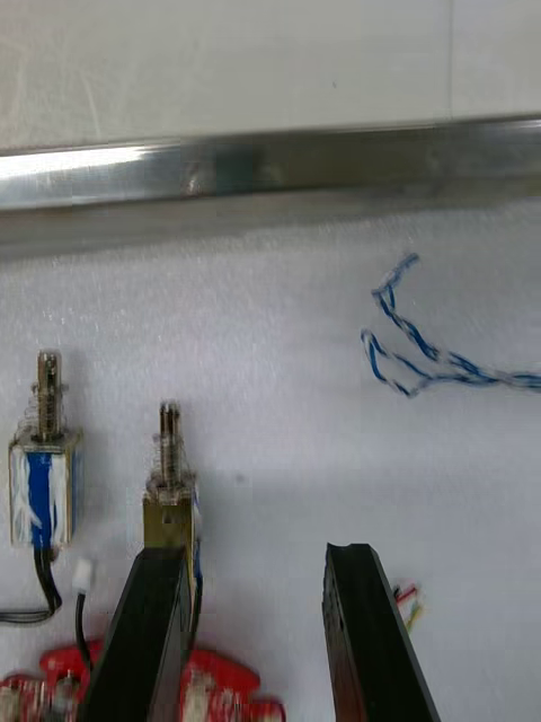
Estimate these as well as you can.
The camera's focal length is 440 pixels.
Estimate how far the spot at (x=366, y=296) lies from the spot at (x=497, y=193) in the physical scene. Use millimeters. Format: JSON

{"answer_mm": 46}

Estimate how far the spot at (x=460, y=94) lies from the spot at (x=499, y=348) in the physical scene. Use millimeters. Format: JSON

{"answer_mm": 72}

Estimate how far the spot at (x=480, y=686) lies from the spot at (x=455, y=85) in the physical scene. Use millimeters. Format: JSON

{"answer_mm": 196}

